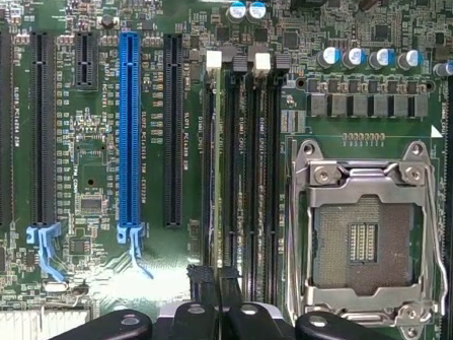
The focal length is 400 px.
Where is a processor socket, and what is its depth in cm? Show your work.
Position in the image: (364, 255)
Edges: (287, 238), (439, 241)
Apparent size = √((439 - 287)² + (241 - 238)²) = 152 px
Real size ≈ 7.7 cm
Depth = focal length × real size / apparent size = 400 × 7.7 / 152 = 20.3 cm
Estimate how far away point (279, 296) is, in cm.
19.9
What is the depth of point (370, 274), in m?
0.199
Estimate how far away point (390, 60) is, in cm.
19.1
